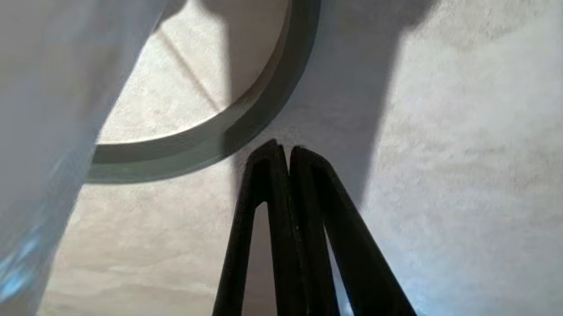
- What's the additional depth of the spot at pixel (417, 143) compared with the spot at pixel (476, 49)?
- 5.0 cm
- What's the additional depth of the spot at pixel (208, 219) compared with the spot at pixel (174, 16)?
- 12.8 cm
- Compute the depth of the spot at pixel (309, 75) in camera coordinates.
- 27.4 cm
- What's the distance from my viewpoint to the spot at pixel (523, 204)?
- 35.0 cm
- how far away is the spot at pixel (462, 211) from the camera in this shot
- 35.9 cm
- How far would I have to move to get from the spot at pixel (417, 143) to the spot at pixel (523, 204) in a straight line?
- 9.7 cm
